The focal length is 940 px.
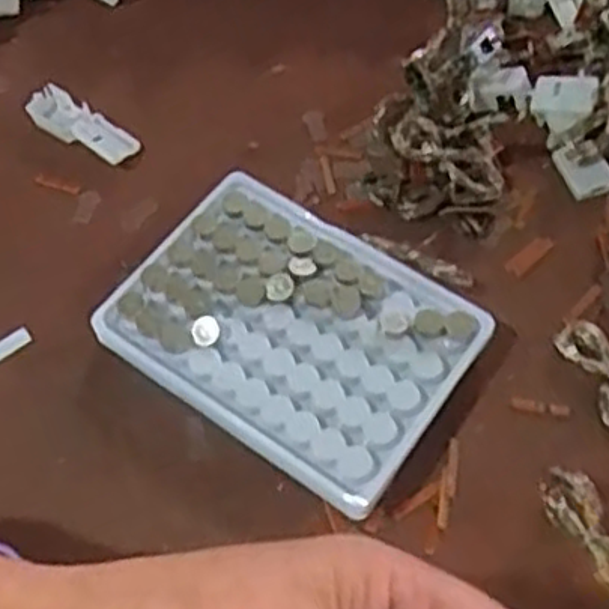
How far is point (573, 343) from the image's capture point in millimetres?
374

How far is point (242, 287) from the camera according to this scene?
14.81 inches

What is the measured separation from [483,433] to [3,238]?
8.78 inches

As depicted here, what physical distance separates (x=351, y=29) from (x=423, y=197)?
0.109 meters

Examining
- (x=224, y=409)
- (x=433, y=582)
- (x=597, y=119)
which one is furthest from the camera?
(x=597, y=119)

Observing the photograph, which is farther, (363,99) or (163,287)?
(363,99)

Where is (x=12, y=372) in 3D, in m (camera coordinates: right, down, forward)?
(-0.118, 0.027, 0.379)

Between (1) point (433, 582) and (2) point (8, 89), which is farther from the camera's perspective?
(2) point (8, 89)

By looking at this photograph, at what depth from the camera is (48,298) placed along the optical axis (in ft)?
1.294

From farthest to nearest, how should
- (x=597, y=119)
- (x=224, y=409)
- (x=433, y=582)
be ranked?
1. (x=597, y=119)
2. (x=224, y=409)
3. (x=433, y=582)

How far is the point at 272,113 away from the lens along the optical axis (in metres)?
0.442

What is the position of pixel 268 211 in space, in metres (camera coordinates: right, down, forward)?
(-0.015, -0.040, 0.396)

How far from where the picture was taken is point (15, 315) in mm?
389

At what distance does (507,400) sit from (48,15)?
0.306 metres

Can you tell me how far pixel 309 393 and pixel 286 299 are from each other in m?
0.041

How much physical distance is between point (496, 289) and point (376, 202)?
0.216 ft

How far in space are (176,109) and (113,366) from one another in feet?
0.459

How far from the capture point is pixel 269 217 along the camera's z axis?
1.292 feet

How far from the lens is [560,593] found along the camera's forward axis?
332 millimetres

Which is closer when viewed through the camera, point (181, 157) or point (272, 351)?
point (272, 351)

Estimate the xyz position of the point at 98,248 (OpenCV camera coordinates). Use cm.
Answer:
(-9.0, -2.4, 40.8)

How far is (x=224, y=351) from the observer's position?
1.194ft

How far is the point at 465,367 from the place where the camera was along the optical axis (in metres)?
0.360
